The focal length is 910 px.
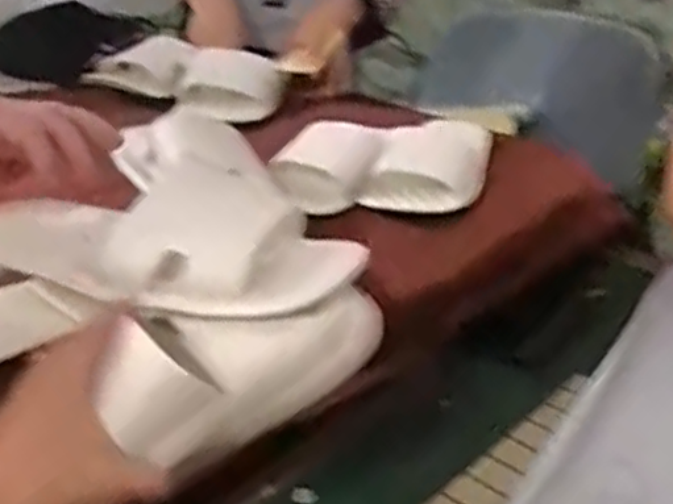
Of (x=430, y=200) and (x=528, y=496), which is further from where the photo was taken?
(x=430, y=200)

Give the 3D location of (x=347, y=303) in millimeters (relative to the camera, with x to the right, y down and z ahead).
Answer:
(6, 31, 560)

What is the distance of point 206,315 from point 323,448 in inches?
9.34

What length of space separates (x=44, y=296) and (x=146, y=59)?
0.556 metres

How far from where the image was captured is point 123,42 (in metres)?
1.175

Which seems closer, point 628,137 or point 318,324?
point 318,324

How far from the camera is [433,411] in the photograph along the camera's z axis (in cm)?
78.6

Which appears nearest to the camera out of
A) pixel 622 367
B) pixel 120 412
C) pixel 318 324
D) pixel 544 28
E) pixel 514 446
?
pixel 120 412

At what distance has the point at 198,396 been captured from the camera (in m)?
0.496

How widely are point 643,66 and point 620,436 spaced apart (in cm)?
107.3

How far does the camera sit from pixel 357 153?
2.950 feet

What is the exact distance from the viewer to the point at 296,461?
0.721 metres

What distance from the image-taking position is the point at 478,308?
32.82 inches

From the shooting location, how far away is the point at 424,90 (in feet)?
5.727

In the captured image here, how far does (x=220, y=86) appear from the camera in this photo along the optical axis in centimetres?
112.2

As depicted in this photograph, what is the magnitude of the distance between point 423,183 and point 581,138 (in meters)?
0.946

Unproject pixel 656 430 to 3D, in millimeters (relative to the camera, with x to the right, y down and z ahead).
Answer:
(251, 140, 767)

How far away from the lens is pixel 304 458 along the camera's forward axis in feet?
2.375

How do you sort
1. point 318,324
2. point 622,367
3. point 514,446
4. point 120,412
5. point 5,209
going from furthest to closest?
1. point 622,367
2. point 514,446
3. point 5,209
4. point 318,324
5. point 120,412

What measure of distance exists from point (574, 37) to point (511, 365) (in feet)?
3.255

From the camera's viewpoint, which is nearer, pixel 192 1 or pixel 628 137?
pixel 192 1

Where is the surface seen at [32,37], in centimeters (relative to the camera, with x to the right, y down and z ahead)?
(-44.2, -31.2, 127.9)

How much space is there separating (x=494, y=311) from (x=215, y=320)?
37.4 cm
